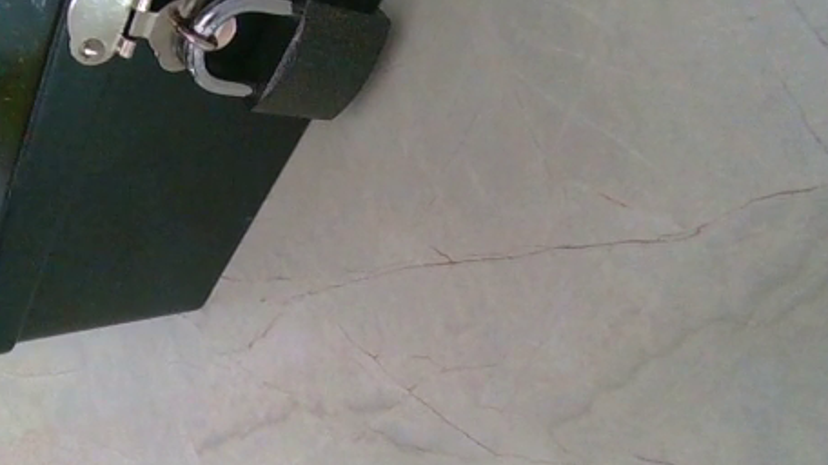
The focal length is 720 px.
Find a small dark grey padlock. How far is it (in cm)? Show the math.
Pixel: (333, 51)
Edge pixels: (277, 112), (292, 3)
Size in the image = √((292 − 277)² + (112 − 3)²) = 110 px
True size ≈ 2.7 cm
Distance = focal length × true size / size in the image = 720 × 2.7 / 110 = 17.7 cm
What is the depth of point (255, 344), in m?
0.246
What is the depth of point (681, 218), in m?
0.146
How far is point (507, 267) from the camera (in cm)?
17.5
